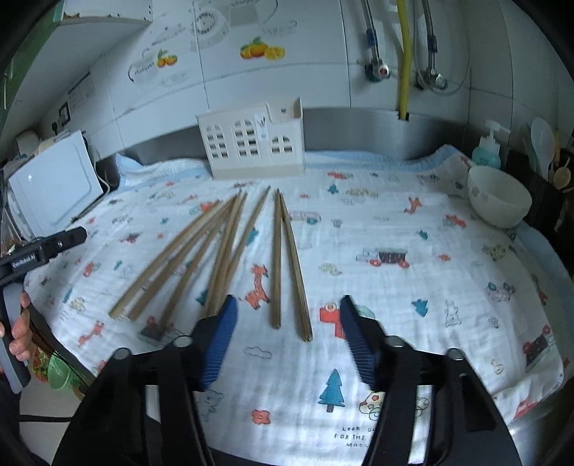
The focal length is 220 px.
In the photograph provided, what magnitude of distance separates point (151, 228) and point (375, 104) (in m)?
0.520

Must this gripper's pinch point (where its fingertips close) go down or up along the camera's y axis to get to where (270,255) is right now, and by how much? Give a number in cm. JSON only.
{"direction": "up", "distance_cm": 2.4}

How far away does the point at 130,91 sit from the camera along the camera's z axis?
0.391m

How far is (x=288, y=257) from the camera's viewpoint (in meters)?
0.235

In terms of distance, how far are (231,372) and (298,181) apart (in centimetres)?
31.5

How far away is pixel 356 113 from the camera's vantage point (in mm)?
399

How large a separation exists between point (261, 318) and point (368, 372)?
0.125 metres

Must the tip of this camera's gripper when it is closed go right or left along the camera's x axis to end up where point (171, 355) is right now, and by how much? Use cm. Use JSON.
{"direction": "left", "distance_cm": 4.3}

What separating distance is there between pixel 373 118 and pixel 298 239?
35.3 cm

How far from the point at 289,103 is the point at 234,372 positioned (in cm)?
41.8

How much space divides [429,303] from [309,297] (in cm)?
11.5

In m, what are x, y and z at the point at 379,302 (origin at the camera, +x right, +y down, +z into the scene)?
(0.082, 0.051, 0.178)

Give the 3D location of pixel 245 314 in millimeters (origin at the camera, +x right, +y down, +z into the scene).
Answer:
(-35, 62, 186)

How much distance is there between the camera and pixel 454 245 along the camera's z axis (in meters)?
0.214

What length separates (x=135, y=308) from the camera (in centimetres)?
19.6

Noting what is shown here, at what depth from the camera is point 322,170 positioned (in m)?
0.408

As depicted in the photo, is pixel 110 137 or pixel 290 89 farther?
pixel 110 137

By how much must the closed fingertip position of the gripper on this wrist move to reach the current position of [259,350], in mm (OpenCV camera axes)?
(-22, 47, 29)

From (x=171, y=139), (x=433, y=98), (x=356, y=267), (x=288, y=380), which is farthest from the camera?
(x=171, y=139)

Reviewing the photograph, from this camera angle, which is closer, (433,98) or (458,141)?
(433,98)

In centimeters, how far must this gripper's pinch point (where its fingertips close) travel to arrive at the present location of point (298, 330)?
5.2

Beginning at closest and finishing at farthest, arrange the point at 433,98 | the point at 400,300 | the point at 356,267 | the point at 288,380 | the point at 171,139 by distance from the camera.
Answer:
1. the point at 288,380
2. the point at 400,300
3. the point at 356,267
4. the point at 433,98
5. the point at 171,139

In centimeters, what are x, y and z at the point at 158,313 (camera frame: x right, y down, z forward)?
(-13.0, 7.1, 19.0)

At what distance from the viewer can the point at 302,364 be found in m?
0.145

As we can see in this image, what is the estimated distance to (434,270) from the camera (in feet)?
0.634

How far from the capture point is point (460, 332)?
13.6 cm

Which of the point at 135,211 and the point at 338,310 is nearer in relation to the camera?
the point at 338,310
